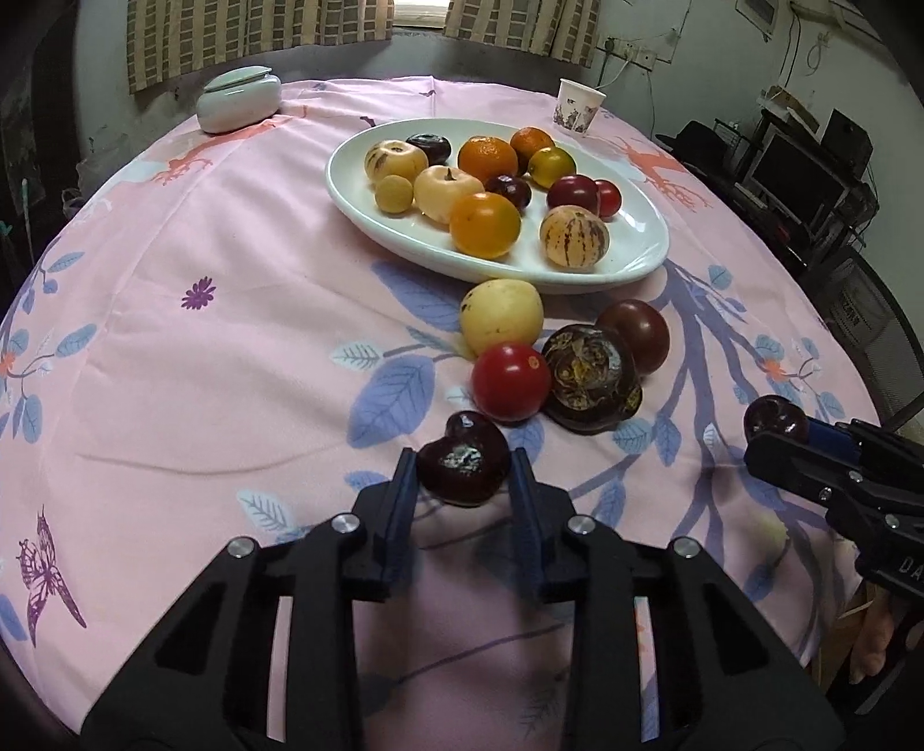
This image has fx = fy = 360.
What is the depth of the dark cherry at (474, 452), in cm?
12.7
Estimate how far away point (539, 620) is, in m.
0.10
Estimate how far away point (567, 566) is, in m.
0.07
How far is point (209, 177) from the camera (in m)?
0.25
